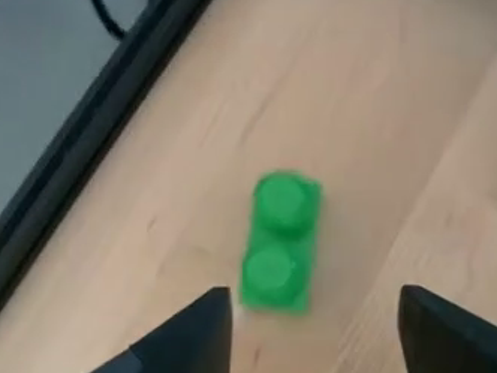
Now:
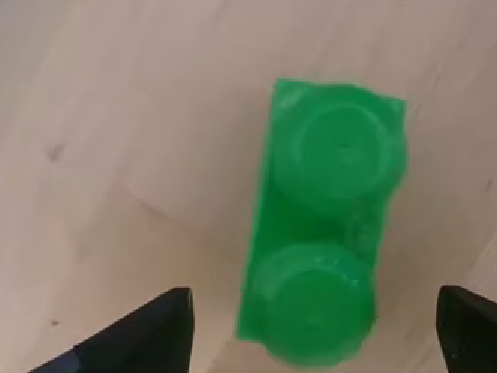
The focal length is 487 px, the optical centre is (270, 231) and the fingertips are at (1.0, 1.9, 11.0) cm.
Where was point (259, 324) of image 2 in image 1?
[250, 291]
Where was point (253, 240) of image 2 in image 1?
[246, 253]
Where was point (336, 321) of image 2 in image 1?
[285, 284]
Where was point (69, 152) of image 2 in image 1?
[157, 224]
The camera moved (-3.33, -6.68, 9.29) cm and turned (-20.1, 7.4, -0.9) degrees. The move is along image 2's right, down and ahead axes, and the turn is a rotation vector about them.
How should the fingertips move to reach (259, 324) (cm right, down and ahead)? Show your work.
Match in image 1: (250, 291)
Lens distortion: small
With the camera's turn undone = (250, 291) rotated by (20.1, -7.4, 0.9) degrees = (185, 116)
Parallax in y = 116 - 324 = -208 px
Pixels from centre = 116 - 231 = -115 px
Depth = (focal length * move down - pixels from centre * move ahead) / parallax = (487 * (-6.68) - (-115) * 9.29) / (-208) = (-3253.16 - (-1068.35)) / (-208) = -2184.81 / (-208) = 10.5 cm
Right of the camera = (x - centre x) * depth / focal length = (259 - 270) * 10.5 / 487 = -0.2 cm
Down from the camera = (y - centre y) * depth / focal length = (324 - 231) * 10.5 / 487 = 2.0 cm
From the fingertips = (right, down, depth) - fingertips = (-0.2, 2.0, 10.5) - (1.0, 1.9, 11.0) = (-1.2, 0.1, -0.5) cm
Between the fingers? yes
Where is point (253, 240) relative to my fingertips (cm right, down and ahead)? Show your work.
Match in image 1: (246, 253)
Lens distortion: small
With the camera's turn undone = (246, 253) rotated by (20.1, -7.4, 0.9) degrees = (180, 75)
Parallax in y = 75 - 240 = -165 px
Pixels from centre = 75 - 231 = -156 px
Depth = (focal length * move down - pixels from centre * move ahead) / parallax = (487 * (-6.68) - (-156) * 9.29) / (-165) = (-3253.16 - (-1449.24)) / (-165) = -1803.92 / (-165) = 10.9 cm
Right of the camera = (x - centre x) * depth / focal length = (253 - 270) * 10.9 / 487 = -0.4 cm
Down from the camera = (y - centre y) * depth / focal length = (240 - 231) * 10.9 / 487 = 0.2 cm
From the fingertips = (right, down, depth) - fingertips = (-0.4, 0.2, 10.9) - (1.0, 1.9, 11.0) = (-1.4, -1.7, -0.1) cm
Between the fingers? maybe
